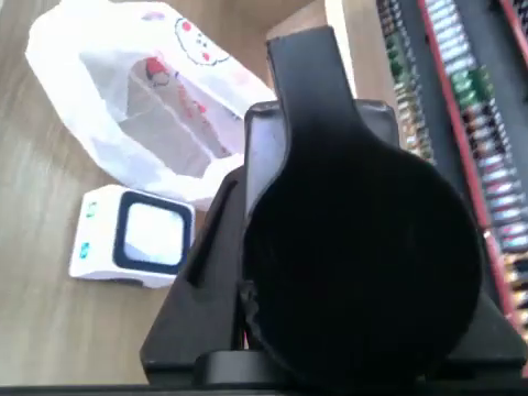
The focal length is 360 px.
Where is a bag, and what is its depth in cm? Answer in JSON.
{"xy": [151, 92], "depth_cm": 52.1}
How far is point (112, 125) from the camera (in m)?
0.385
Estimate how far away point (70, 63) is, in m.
0.365
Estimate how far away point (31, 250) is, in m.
0.339
